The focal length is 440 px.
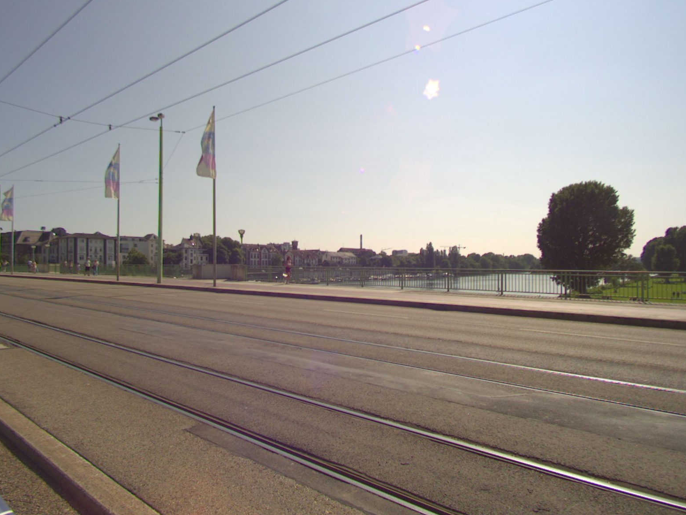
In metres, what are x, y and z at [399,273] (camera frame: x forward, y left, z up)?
(22.34, -2.83, -0.80)

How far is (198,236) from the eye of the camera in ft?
109

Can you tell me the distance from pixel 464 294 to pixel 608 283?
5.31m

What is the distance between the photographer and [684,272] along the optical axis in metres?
15.6

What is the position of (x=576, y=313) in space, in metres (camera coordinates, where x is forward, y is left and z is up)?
(12.87, -6.57, -1.53)

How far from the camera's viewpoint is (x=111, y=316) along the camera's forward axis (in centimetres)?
1097

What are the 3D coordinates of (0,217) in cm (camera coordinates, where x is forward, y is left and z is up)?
(5193, 4224, 482)

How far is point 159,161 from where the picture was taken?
2807 cm

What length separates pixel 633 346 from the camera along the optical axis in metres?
8.24

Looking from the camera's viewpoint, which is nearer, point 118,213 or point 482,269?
point 482,269

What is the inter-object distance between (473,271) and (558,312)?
694 cm

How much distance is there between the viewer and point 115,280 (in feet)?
114

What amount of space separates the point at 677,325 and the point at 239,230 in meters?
24.2

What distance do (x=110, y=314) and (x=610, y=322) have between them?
44.0 ft

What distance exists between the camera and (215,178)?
953 inches

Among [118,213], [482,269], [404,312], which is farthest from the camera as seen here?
[118,213]

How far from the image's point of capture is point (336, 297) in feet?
59.4

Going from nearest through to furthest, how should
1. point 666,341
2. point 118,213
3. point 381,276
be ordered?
1. point 666,341
2. point 381,276
3. point 118,213

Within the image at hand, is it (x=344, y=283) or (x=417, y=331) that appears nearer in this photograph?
(x=417, y=331)

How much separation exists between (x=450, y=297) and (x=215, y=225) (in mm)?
13480

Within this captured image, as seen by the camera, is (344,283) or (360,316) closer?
(360,316)

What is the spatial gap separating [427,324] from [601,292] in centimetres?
962

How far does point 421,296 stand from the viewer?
1834 cm
